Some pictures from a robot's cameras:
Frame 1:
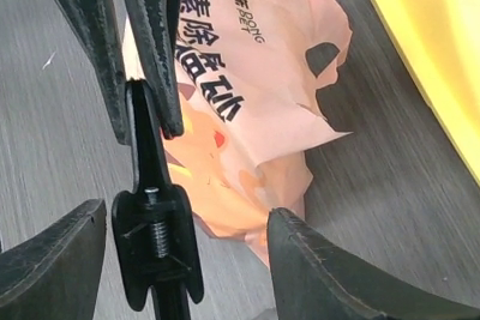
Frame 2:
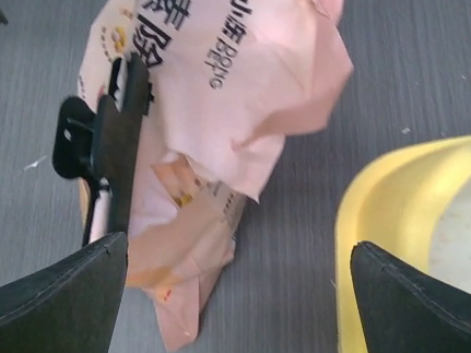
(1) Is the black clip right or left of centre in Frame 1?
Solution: left
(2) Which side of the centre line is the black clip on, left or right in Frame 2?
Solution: left
